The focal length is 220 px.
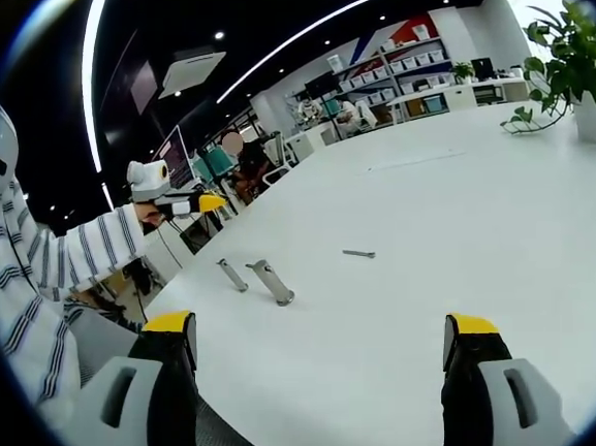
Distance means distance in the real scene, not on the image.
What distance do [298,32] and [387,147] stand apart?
407.0 cm

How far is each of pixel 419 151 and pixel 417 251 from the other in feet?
1.29

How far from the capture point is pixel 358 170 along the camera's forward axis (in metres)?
0.58

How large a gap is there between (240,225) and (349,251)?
44.8 cm

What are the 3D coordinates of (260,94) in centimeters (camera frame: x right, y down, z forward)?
(-112.3, -371.6, 550.1)

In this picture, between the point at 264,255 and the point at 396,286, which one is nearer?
the point at 396,286

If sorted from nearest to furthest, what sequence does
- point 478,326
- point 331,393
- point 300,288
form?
point 478,326
point 331,393
point 300,288

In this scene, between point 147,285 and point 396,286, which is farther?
point 147,285

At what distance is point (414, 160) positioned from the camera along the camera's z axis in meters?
0.46

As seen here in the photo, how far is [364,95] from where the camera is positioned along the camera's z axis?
4.61 metres

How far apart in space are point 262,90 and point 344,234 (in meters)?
6.64

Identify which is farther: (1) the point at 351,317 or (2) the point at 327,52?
(2) the point at 327,52

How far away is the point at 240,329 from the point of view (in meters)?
0.26

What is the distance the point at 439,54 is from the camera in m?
2.86

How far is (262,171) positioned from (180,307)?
208.9 centimetres

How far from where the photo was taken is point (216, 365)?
21.9 cm

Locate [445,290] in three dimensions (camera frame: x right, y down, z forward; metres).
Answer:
(0.141, 0.066, 0.169)

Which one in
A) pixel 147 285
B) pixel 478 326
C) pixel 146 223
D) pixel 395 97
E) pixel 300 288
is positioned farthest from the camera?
pixel 395 97

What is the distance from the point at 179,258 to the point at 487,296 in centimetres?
215.9

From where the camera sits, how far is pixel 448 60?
2821 mm

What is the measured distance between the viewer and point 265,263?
9.85 inches

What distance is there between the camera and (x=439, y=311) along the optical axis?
0.510ft

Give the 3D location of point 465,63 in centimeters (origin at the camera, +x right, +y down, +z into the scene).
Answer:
(222.7, -217.6, 167.2)
